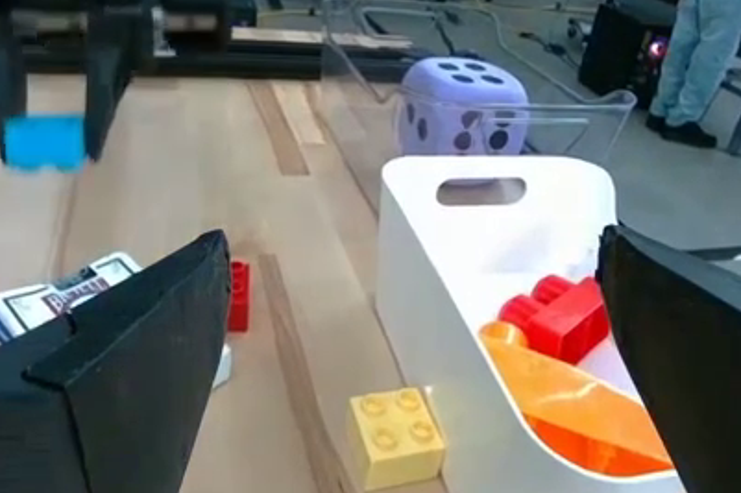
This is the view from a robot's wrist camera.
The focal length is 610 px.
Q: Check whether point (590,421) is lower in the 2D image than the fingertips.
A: Yes.
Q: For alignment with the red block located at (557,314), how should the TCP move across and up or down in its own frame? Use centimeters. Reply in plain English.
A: Aligning the claw with the red block located at (557,314) in the tool frame takes 8.0 centimetres to the right and 11.7 centimetres down.
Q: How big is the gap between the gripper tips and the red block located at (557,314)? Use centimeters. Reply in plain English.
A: Distance from the fingertips to the red block located at (557,314): 21.2 centimetres.
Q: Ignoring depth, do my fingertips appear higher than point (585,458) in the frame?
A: Yes.
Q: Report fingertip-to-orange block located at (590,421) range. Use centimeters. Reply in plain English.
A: The separation between the fingertips and the orange block located at (590,421) measures 17.6 centimetres.
